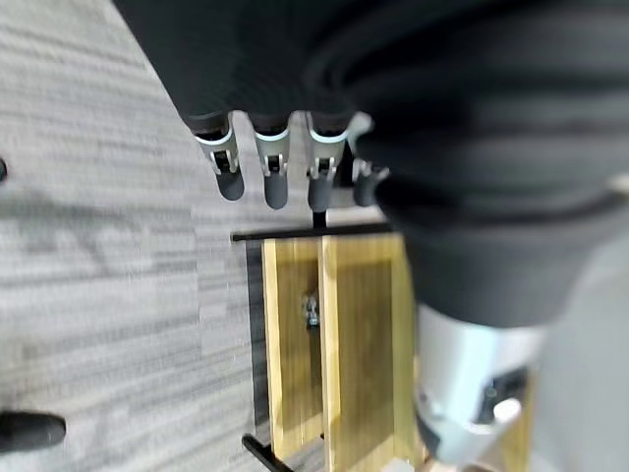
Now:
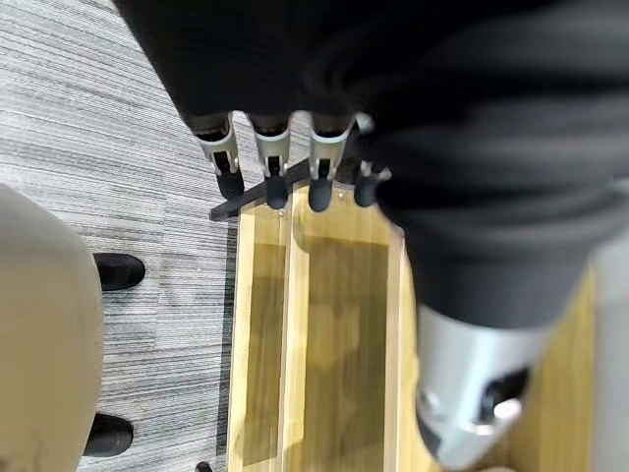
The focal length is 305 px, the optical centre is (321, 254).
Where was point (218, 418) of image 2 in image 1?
[254, 400]
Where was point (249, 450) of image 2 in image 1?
[286, 421]
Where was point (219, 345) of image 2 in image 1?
[249, 345]
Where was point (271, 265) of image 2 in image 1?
[290, 279]
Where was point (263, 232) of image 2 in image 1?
[282, 253]
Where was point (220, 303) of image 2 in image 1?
[246, 311]
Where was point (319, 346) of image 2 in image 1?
[344, 346]
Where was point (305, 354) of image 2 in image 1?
[335, 353]
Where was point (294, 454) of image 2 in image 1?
[334, 422]
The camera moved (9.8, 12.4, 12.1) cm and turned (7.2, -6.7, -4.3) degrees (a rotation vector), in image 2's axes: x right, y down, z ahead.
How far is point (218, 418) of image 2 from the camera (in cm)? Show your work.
Match in image 1: (254, 400)
Lens distortion: small
With the camera's turn undone = (254, 400) rotated by (-7.2, 6.7, 4.3) degrees = (275, 442)
Parallax in x = 275 - 218 = 57 px
Pixels from centre = 275 - 321 = -46 px
Depth = (focal length * move right - pixels from centre * move ahead) / parallax = (305 * 9.8 - (-46) * 12.1) / 57 = (2989 - (-556.6)) / 57 = 3545.6 / 57 = 62.2 cm
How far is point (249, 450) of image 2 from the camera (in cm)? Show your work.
Match in image 1: (286, 421)
Lens distortion: small
With the camera's turn undone = (286, 421) rotated by (-7.2, 6.7, 4.3) degrees = (306, 471)
Parallax in x = 306 - 249 = 57 px
Pixels from centre = 306 - 321 = -15 px
Depth = (focal length * move right - pixels from centre * move ahead) / parallax = (305 * 9.8 - (-15) * 12.1) / 57 = (2989 - (-181.5)) / 57 = 3170.5 / 57 = 55.6 cm
